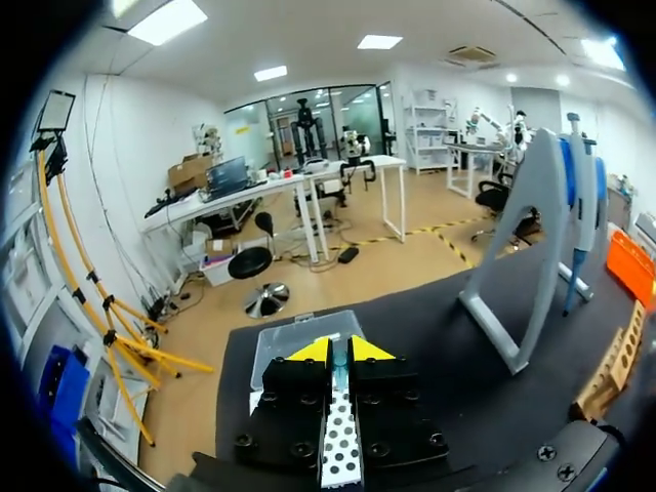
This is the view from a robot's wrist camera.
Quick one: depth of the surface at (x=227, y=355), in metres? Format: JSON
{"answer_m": 0.289}
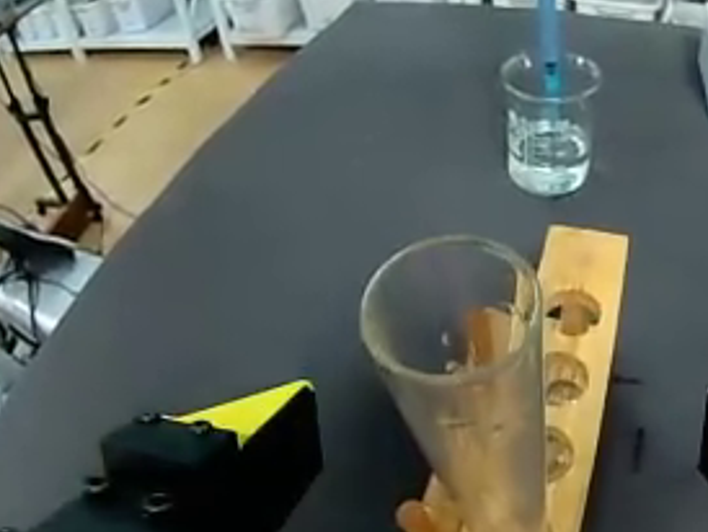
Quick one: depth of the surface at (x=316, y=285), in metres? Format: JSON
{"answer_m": 0.349}
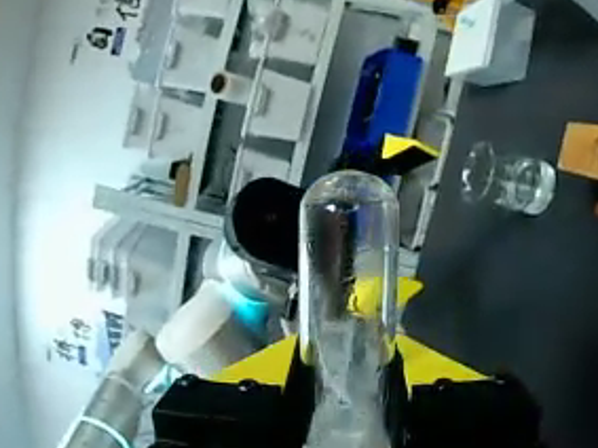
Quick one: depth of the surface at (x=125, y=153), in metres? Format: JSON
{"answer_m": 2.361}
